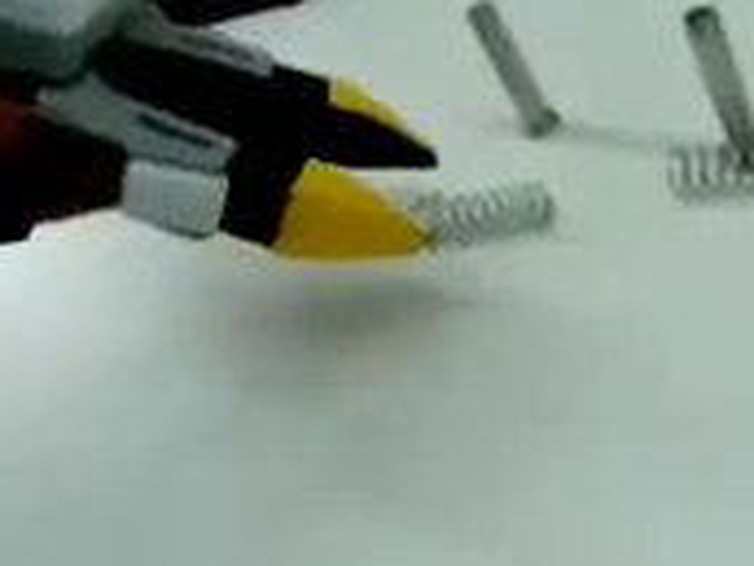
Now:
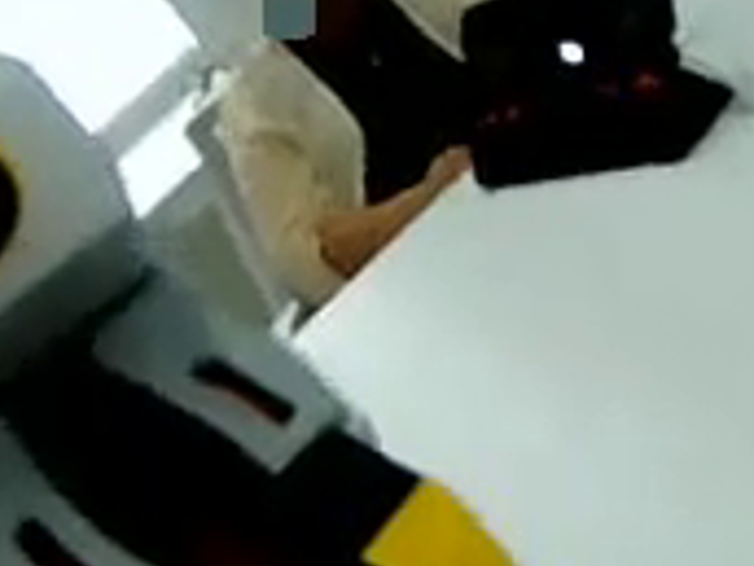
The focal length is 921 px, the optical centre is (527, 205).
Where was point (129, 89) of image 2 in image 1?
out of view
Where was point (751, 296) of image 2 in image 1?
hidden
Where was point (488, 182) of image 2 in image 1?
hidden
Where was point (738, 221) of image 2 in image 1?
[347, 46]
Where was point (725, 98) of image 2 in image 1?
out of view
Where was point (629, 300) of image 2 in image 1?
hidden
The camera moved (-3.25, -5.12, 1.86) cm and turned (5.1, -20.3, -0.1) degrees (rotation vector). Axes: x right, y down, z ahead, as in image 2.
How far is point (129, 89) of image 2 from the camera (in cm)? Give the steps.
Same point in image 1: out of view, so can't triangulate
Depth by eye ≈ 401.4 cm
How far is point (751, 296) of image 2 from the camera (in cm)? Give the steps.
Same point in image 1: hidden, so can't triangulate
Depth by eye ≈ 42.6 cm
